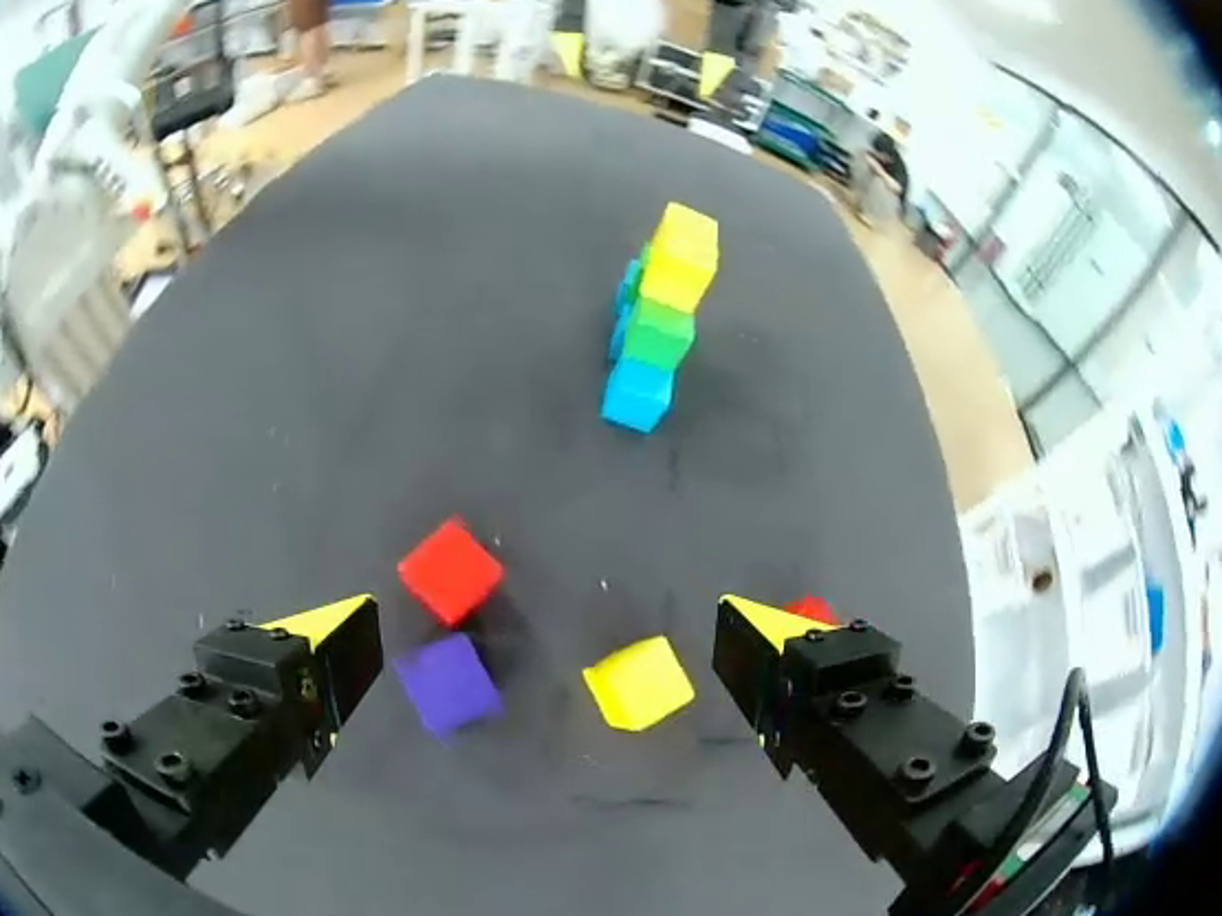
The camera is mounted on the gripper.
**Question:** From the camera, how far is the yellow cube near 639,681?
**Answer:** 163 mm.

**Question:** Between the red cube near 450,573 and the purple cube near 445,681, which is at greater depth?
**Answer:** The red cube.

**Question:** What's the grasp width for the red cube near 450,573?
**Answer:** 35 mm.

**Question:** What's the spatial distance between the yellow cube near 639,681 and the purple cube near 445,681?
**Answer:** 74 mm.

